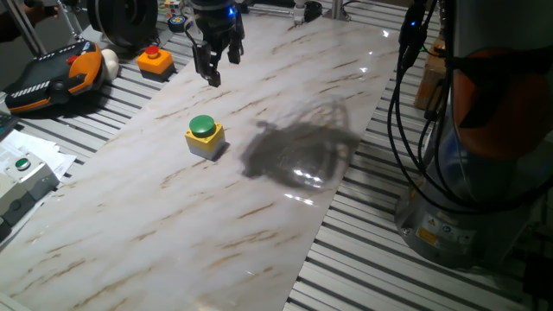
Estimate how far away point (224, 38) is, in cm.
76.4
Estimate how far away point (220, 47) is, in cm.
76.5
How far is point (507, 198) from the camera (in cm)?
66.7
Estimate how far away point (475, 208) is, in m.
0.672
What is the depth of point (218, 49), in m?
0.767
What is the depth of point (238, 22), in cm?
81.2
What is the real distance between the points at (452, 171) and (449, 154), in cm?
3.1
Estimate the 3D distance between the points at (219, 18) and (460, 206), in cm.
53.5
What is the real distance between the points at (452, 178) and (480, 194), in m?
0.051
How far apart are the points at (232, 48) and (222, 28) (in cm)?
11.5
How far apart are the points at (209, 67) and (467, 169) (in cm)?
49.6
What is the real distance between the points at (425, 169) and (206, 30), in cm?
47.7
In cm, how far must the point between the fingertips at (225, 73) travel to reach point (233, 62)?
4.1
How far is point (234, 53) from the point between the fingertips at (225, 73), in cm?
4.9
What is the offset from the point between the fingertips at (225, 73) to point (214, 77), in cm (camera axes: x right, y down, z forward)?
-1.4, 1.7, -5.0
